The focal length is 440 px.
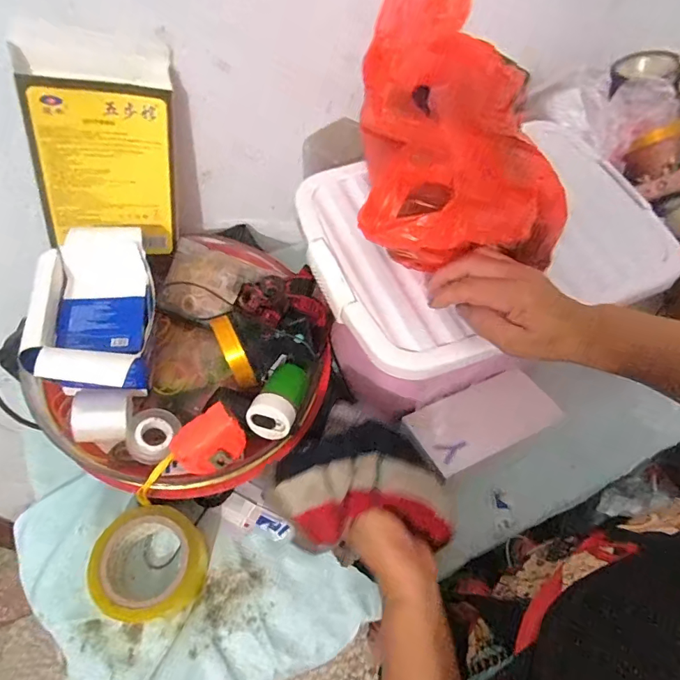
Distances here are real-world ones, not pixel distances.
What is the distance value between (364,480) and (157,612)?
0.849ft

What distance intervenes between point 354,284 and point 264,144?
0.32m

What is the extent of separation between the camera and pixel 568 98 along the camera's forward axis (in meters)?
0.60

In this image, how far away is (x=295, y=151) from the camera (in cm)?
66.2

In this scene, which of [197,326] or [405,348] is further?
[197,326]

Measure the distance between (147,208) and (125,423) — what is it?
25.2 cm

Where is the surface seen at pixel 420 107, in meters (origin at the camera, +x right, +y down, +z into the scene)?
(0.070, -0.203, 0.416)

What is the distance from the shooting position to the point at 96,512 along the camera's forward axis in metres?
0.48

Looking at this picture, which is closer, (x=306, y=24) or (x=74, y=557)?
(x=74, y=557)

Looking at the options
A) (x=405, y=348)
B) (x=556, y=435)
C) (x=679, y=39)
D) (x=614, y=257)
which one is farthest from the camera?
(x=679, y=39)

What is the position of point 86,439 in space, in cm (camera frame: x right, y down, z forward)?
(-26.1, 10.4, 44.0)

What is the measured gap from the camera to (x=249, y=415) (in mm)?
463

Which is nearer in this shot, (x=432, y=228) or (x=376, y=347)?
(x=432, y=228)

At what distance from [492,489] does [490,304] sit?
0.893 ft

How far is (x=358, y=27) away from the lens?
571mm

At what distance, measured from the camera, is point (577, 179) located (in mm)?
547

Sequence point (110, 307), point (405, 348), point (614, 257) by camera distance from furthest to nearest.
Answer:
1. point (614, 257)
2. point (110, 307)
3. point (405, 348)

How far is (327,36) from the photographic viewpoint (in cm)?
56.6

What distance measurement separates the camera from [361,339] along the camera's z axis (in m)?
0.42

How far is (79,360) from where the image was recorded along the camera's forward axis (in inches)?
15.15

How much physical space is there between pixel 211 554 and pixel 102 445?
0.550 ft

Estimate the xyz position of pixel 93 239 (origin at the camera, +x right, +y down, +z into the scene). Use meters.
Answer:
(-0.262, -0.104, 0.474)

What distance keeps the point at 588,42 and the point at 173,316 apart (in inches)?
27.92
